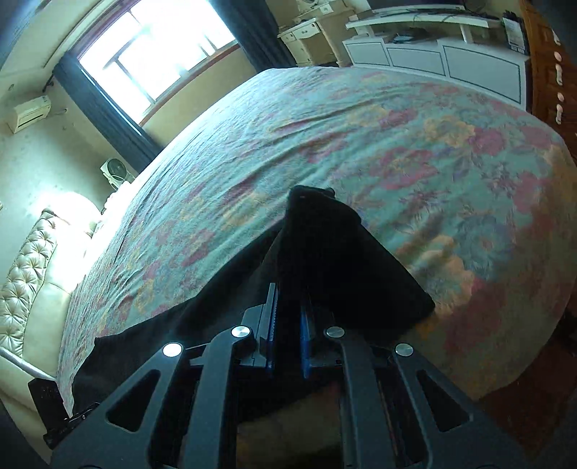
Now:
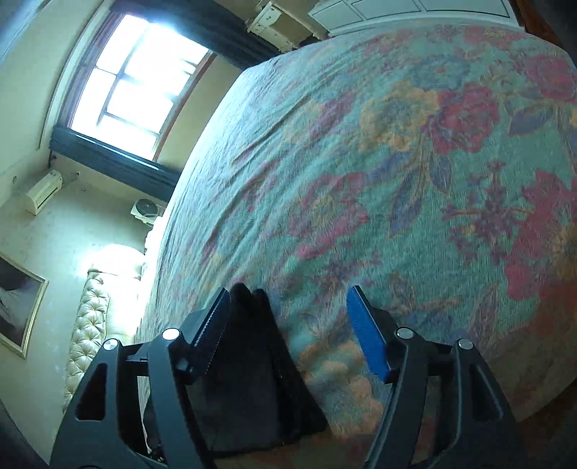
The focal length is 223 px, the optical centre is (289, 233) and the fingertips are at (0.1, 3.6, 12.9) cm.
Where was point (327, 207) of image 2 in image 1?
[406, 164]
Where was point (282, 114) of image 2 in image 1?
[342, 107]
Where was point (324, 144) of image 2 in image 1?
[394, 131]
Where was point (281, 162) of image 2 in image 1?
[349, 134]
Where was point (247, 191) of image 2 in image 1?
[307, 148]
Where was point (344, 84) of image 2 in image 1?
[406, 103]
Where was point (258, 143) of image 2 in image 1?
[314, 119]
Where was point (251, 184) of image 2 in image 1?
[312, 144]
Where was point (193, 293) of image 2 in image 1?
[202, 232]
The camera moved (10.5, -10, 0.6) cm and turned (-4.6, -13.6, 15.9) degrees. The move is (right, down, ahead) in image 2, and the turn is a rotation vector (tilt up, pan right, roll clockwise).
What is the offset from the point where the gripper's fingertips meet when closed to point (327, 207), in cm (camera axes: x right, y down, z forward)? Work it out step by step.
In image 1: (406, 164)
Lens distortion: too large to triangulate
Depth ≈ 14.8 cm
Right of the camera = (x - centre x) * depth / focal length = (327 - 289) * 14.8 / 223 = 2.5 cm
Down from the camera = (y - centre y) * depth / focal length = (207 - 233) * 14.8 / 223 = -1.7 cm
From the fingertips = (right, down, depth) - fingertips = (2.5, -1.7, 14.8) - (0.1, 3.6, 12.9) = (2.4, -5.3, 1.9) cm
Is that point where the fingertips would close? no
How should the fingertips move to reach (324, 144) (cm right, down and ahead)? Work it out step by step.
In image 1: (394, 131)
Lens distortion: too large to triangulate
Depth ≈ 17.4 cm
Right of the camera ≈ 2.9 cm
Down from the camera ≈ -7.4 cm
From the fingertips = (right, down, depth) - fingertips = (2.9, -7.4, 17.4) - (0.1, 3.6, 12.9) = (2.8, -11.0, 4.5) cm
Is that point where the fingertips would close? no
